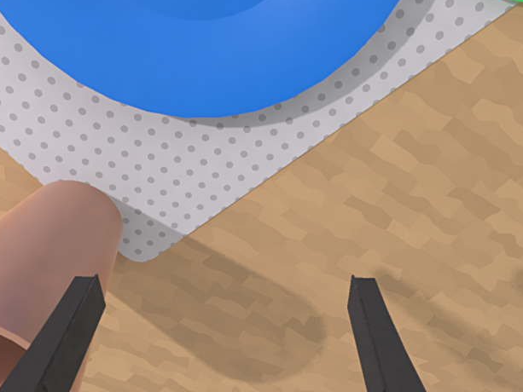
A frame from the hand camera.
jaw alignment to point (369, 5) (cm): right 5.4, then up 5.8
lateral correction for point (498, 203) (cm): right 14.3
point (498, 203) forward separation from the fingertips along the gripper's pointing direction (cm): 11.9
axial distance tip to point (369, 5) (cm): 10.6
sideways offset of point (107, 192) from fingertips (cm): left 7.4
